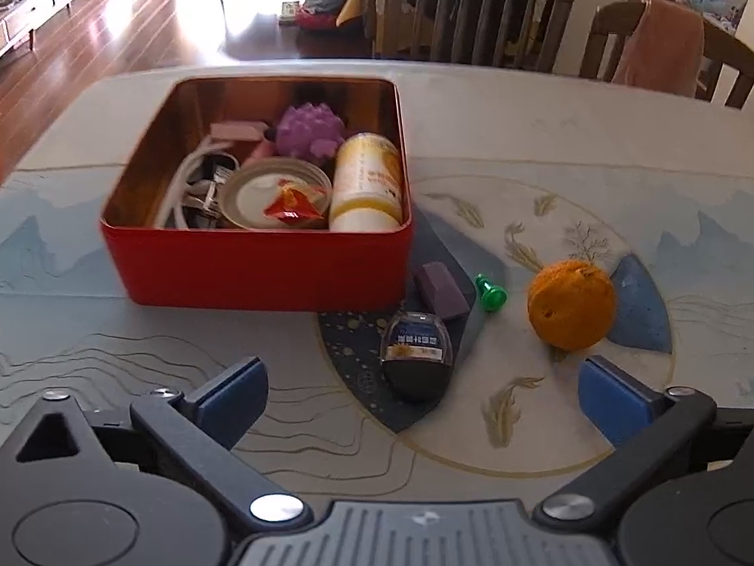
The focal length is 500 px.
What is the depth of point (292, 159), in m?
0.34
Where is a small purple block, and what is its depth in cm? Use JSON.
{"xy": [443, 290], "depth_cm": 29.8}
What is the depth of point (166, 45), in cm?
221.9
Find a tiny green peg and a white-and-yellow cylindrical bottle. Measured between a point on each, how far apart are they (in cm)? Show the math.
Tiny green peg: pixel (491, 293), depth ≈ 30.4 cm
White-and-yellow cylindrical bottle: pixel (367, 182), depth ≈ 29.7 cm
Difference across the image ≈ 10.1 cm
Depth difference = 30.4 - 29.7 = 0.7 cm
Distance = √(difference across the image² + depth difference²) = √(10.1² + 0.7²) = 10.1 cm
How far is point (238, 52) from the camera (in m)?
2.21
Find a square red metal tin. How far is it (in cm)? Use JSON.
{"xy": [260, 259], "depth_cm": 25.6}
